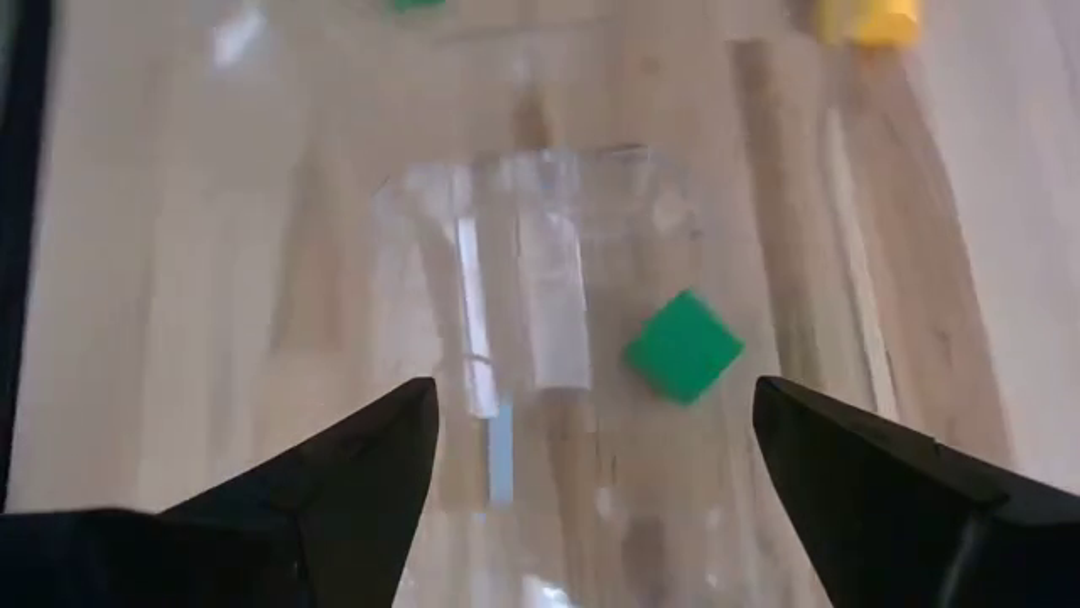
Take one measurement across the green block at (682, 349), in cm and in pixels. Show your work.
True span ≈ 3.0 cm
Endpoints: (651, 318), (714, 381)
Span in pixels = √((714 − 651)² + (381 − 318)²) = 89 px
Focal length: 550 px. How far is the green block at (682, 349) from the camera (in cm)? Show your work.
Depth = focal length × true span ÷ span in pixels = 550 × 3.0 ÷ 89 = 18.5 cm
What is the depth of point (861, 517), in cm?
7.5
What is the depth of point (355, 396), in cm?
22.1
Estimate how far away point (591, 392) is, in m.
0.221
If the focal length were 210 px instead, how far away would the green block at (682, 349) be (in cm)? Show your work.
Depth = focal length × true span ÷ span in pixels = 210 × 3.0 ÷ 89 = 7.1 cm
